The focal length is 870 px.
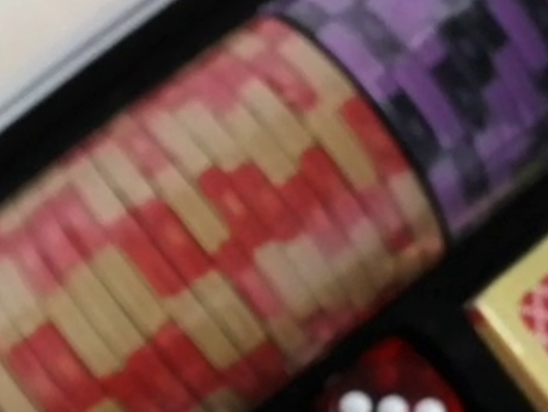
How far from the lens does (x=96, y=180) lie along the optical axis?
0.311ft

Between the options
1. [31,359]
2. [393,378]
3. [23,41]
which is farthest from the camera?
[23,41]

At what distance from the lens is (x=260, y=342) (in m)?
0.094

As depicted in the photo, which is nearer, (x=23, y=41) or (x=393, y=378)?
(x=393, y=378)

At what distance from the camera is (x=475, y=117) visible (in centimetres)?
9.7

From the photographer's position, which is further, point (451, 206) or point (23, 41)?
point (23, 41)

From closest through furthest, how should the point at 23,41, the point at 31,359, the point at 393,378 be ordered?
the point at 31,359
the point at 393,378
the point at 23,41

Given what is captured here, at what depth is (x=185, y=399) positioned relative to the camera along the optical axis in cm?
9.3

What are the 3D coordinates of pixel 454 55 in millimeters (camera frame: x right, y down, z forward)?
(20, -17, 96)

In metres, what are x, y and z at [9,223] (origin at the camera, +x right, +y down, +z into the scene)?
(-0.030, 0.002, 0.096)

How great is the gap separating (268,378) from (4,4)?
8.5cm

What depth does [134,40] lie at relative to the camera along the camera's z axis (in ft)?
0.360

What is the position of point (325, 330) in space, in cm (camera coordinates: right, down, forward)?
(0.6, 1.4, 9.9)

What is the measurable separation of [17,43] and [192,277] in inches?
2.84

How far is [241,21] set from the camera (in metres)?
0.110

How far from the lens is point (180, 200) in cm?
9.2

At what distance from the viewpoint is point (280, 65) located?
97 millimetres

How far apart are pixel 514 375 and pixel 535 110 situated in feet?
0.118

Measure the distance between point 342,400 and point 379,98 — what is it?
0.039m

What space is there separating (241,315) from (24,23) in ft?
0.254

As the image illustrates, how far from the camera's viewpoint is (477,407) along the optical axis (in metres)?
0.113

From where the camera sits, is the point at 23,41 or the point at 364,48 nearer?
the point at 364,48

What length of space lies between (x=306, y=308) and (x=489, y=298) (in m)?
0.027
